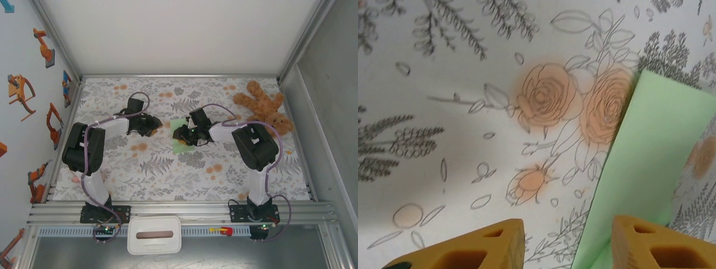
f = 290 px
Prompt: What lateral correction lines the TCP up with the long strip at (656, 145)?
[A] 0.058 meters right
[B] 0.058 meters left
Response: A

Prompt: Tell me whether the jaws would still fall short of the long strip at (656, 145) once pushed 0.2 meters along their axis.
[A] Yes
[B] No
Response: B

